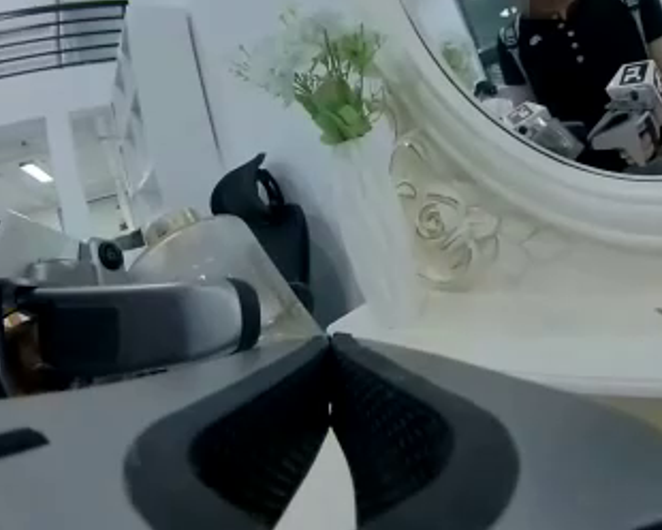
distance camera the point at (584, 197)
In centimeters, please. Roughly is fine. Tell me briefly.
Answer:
That's 23 centimetres.
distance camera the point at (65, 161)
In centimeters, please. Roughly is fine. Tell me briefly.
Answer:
That's 233 centimetres.
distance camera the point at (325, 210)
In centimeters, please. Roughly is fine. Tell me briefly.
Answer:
That's 69 centimetres.
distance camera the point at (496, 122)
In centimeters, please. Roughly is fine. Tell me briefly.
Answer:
That's 28 centimetres.
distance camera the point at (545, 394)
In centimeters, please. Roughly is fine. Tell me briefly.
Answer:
That's 8 centimetres.
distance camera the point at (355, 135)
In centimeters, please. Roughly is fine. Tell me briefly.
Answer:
That's 31 centimetres.
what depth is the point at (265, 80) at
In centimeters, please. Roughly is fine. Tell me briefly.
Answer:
Around 25 centimetres.
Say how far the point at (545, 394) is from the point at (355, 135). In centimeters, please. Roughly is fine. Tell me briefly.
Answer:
That's roughly 29 centimetres.
